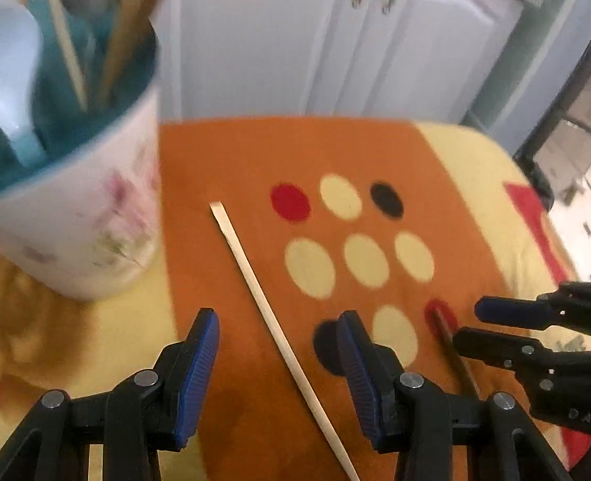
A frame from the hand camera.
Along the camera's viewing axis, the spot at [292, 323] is 7.2 in out.
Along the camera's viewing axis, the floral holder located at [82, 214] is 4.0 in out.
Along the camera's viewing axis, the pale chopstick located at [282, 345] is 6.8 in out.
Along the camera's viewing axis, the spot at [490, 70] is 28.2 in out.
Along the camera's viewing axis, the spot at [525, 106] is 26.5 in out.
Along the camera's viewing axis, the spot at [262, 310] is 7.2 in out.
